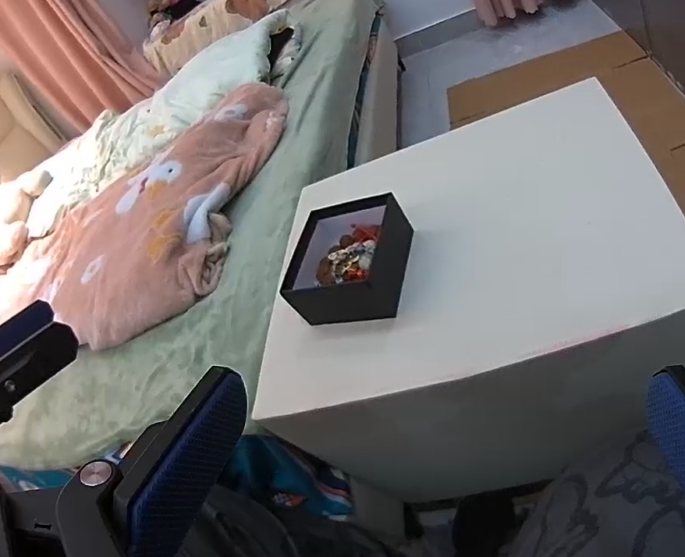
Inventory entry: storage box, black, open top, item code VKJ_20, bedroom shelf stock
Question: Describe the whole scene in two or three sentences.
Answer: A white table stands beside a bed in a bedroom, with an open black box of small trinkets on top. The bed has a green sheet and a rumpled pink blanket, and pink curtains hang in the background. Black and blue gripper parts show along the lower edge of the view.

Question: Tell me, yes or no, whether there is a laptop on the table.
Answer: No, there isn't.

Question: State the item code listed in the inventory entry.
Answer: VKJ_20

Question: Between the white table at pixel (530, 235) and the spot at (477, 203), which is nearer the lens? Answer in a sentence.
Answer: The white table at pixel (530, 235) is nearer.

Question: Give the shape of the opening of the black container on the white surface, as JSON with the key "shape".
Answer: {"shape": "rectangular"}

